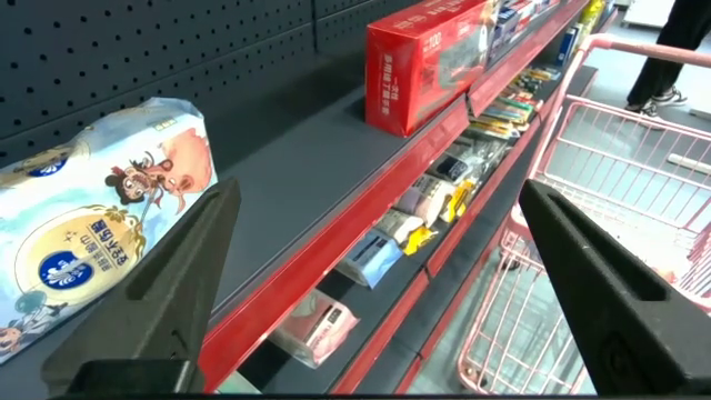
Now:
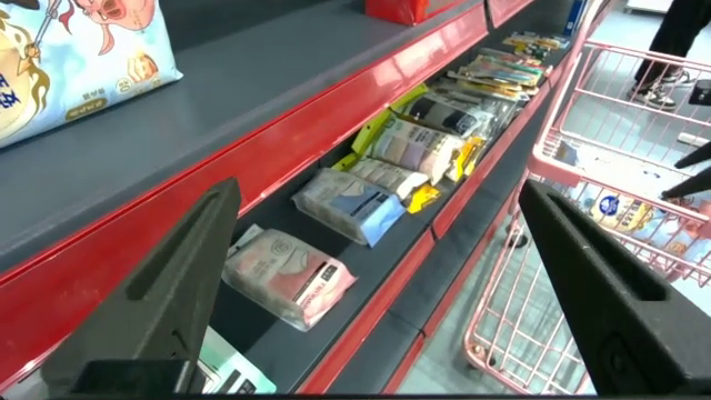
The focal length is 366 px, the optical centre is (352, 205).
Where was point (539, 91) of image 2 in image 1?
[528, 128]
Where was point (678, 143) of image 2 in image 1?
[666, 164]
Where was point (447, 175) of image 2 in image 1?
[440, 216]
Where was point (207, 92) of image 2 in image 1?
[248, 226]
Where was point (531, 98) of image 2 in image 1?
[521, 135]
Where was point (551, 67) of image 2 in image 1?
[541, 102]
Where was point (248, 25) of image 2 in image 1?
[270, 135]
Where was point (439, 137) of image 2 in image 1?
[433, 183]
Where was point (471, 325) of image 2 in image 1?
[464, 348]
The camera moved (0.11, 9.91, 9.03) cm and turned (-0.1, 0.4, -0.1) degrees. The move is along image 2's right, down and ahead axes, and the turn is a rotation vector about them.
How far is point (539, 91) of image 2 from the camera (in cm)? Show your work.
Same point in image 1: (528, 128)
Lens distortion: small
Corrected for the turn = (528, 128) rotated by (0.1, -0.4, 0.1) degrees = (525, 128)
Shift in y = 128 - 91 = 37 px
Pixels from centre = 128 - 205 = -77 px
Depth = (focal length · move down - pixels from centre · move ahead) / shift = (366 · 9.91 - (-77) · 9.03) / 37 = (3627.06 - (-695.31)) / 37 = 4322.37 / 37 = 116.8 cm
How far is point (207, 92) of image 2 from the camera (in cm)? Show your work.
Same point in image 1: (248, 226)
Lens distortion: small
Corrected for the turn = (248, 226) rotated by (0.1, -0.4, 0.1) degrees = (245, 225)
Shift in y = 225 - 92 = 133 px
Pixels from centre = 225 - 205 = 20 px
Depth = (focal length · move down - pixels from centre · move ahead) / shift = (366 · 9.91 - 20 · 9.03) / 133 = (3627.06 - 180.6) / 133 = 3446.46 / 133 = 25.9 cm
